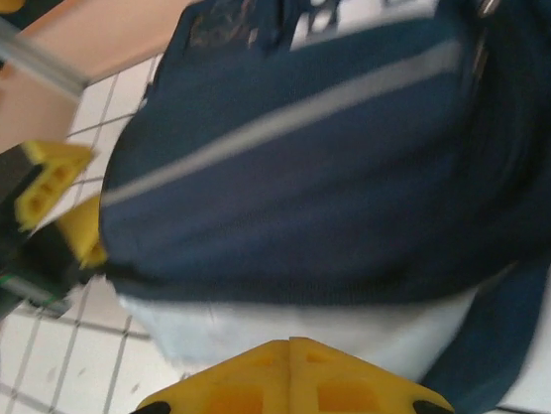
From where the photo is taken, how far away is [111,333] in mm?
434

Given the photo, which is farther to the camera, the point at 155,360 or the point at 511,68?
the point at 155,360

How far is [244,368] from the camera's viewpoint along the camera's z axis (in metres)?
0.074

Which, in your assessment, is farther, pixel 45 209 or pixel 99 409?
pixel 99 409

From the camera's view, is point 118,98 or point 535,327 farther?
point 118,98

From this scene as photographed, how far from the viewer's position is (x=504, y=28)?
0.226m

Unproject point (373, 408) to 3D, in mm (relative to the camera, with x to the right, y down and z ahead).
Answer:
(17, 36, 68)

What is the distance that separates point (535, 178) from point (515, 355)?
0.325 ft

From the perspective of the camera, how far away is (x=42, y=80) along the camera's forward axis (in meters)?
0.722

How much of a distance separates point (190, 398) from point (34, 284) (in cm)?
22.5

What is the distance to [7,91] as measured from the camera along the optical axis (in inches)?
26.91

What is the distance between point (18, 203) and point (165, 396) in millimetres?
207

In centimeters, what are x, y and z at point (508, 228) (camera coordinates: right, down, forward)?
(12.2, 1.1, 20.2)

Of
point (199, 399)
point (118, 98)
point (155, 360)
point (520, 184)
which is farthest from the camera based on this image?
point (118, 98)

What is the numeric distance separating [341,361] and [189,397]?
0.030 metres

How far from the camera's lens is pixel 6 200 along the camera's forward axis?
8.61 inches

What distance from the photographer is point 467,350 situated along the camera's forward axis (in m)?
0.218

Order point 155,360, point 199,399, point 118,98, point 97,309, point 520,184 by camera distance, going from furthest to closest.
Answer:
point 118,98
point 97,309
point 155,360
point 520,184
point 199,399

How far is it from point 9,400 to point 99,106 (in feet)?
1.471

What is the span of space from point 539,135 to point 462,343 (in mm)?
123

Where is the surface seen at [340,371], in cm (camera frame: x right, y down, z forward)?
(1.2, 3.1, 7.2)

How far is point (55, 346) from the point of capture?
1.594 feet

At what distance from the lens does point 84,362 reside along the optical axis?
0.443 m
